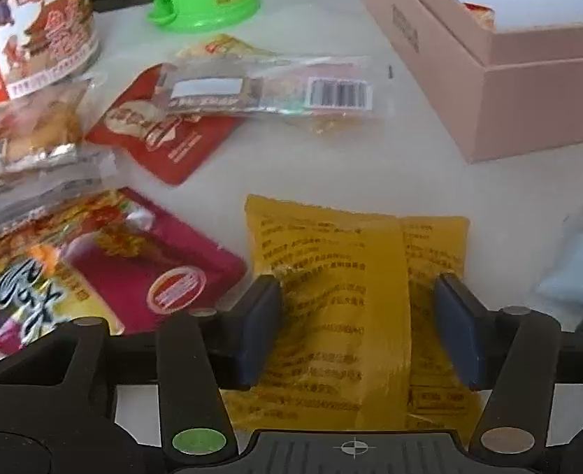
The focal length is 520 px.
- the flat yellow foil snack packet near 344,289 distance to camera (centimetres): 14.2
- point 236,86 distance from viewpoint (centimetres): 24.5
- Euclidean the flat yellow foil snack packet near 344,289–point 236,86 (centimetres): 14.1
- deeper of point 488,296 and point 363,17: point 363,17
